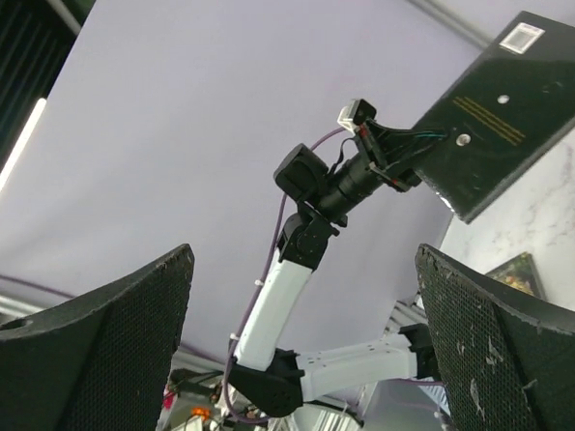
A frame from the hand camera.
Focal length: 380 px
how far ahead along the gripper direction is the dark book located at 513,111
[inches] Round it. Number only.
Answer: 9
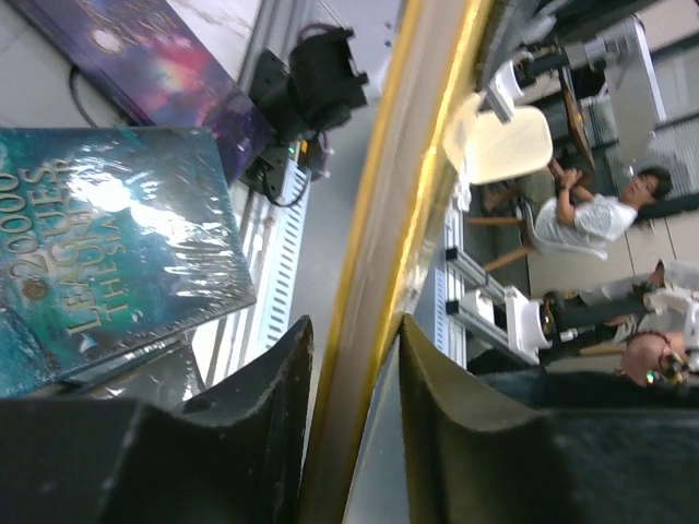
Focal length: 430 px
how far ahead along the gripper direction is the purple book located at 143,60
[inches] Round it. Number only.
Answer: 11
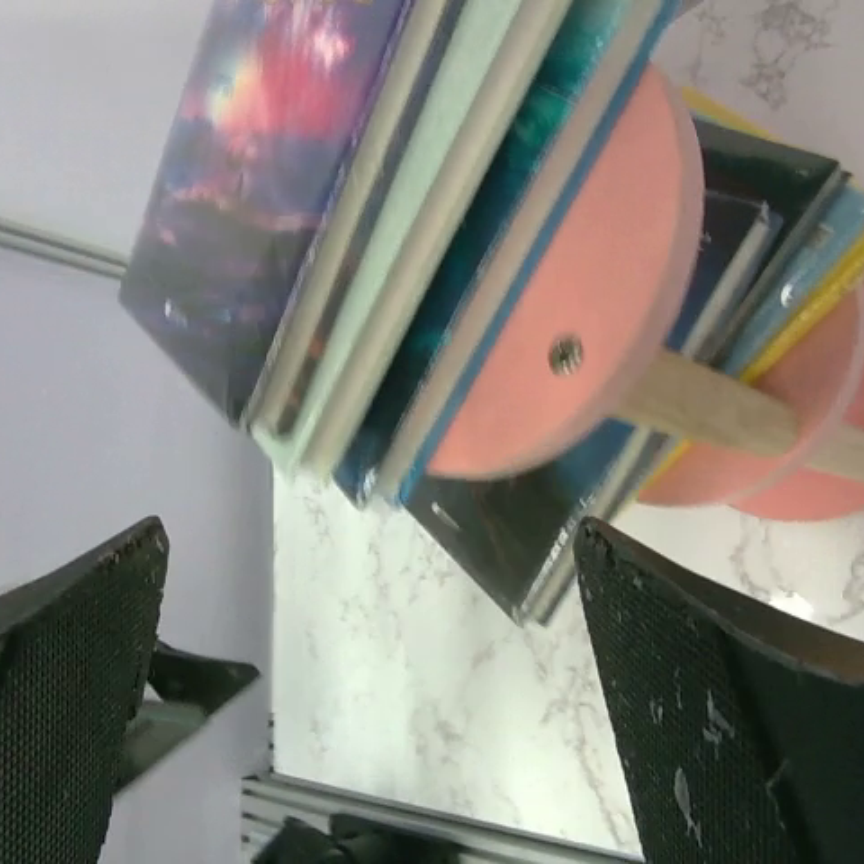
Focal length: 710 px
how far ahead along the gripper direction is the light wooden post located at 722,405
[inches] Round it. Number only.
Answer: 4
